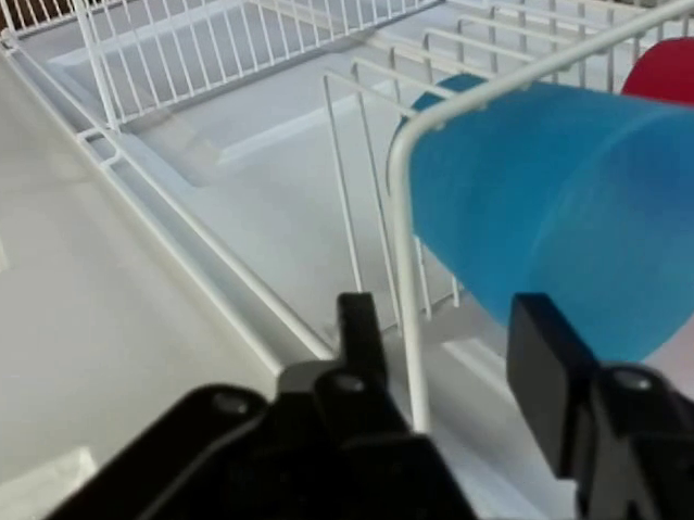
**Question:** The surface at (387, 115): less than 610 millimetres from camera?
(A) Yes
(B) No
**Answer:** A

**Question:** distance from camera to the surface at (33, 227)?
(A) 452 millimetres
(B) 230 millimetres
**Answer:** A

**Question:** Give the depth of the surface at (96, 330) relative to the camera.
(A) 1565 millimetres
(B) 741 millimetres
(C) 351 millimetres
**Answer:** C

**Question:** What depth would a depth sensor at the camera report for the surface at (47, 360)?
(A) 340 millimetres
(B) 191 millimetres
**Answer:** A

